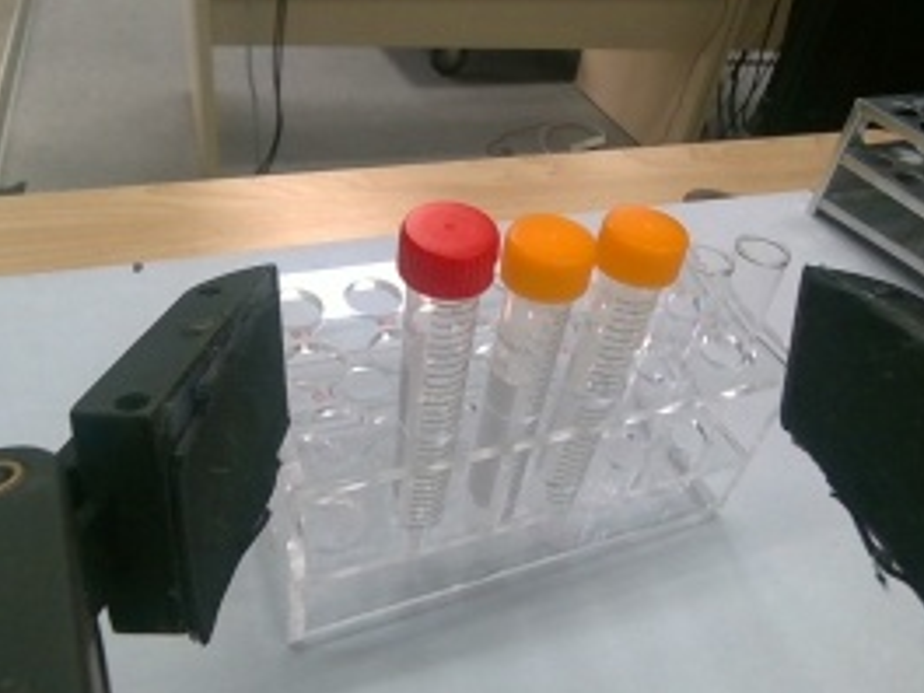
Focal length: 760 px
the red cap at pixel column 449, row 236 span across: 20 mm.
the red cap at pixel column 449, row 236 depth (from camera): 156 mm.
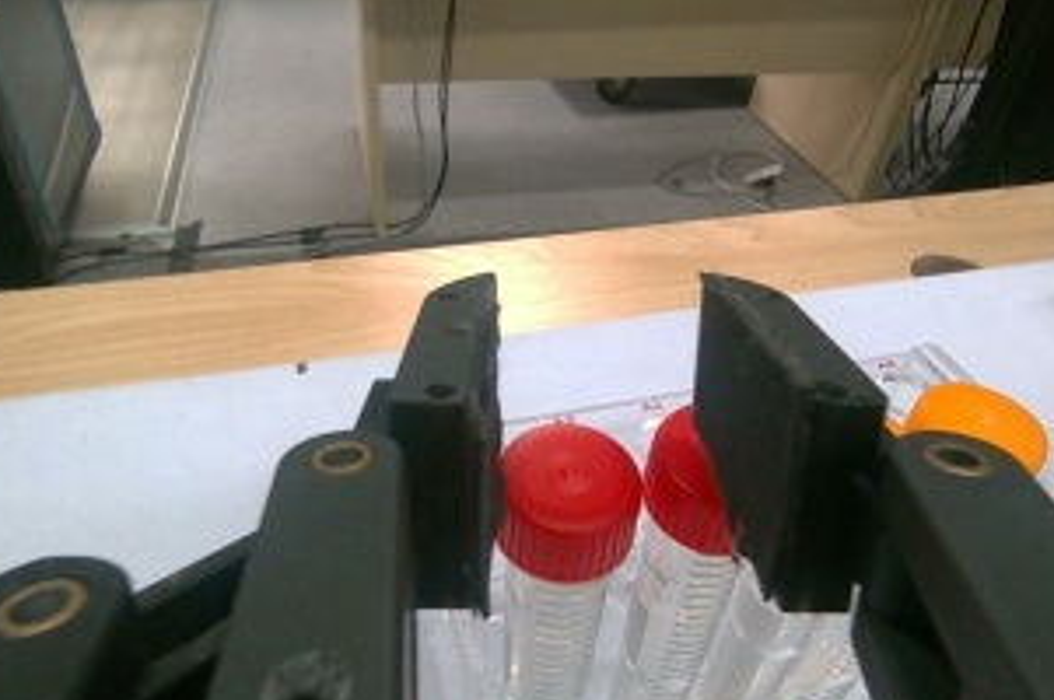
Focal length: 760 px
the red cap at pixel column 569, row 470 depth (from camera): 96 mm.
